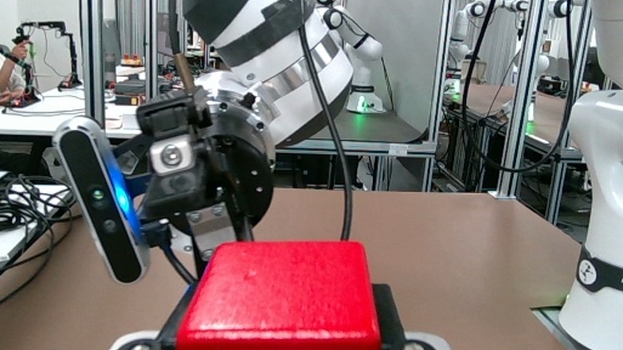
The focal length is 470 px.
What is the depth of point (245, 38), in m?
0.40
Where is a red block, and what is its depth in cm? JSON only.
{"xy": [278, 337], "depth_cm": 12.1}
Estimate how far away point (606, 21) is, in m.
0.59
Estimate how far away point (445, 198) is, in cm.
135.6
